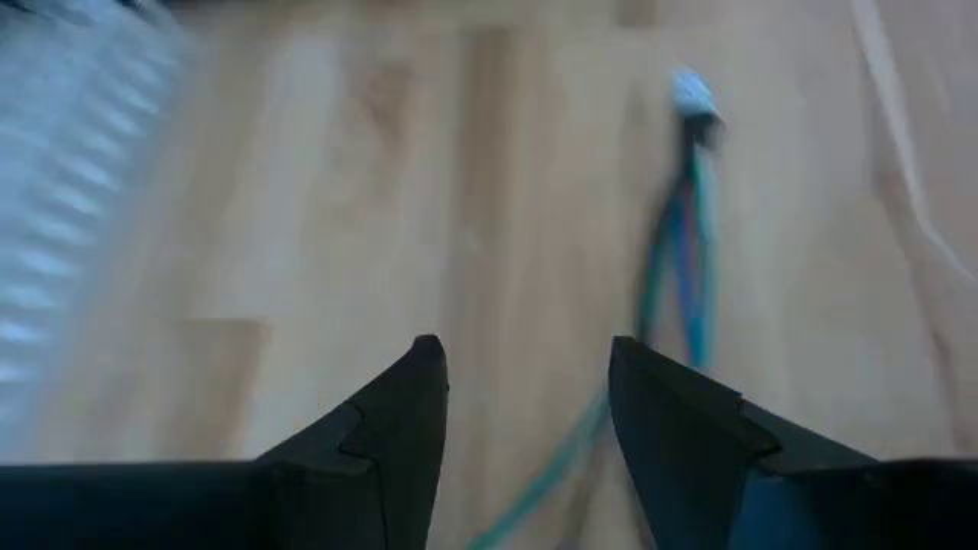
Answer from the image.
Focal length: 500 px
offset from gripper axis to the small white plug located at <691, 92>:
right by 7.1 cm / up by 5.5 cm
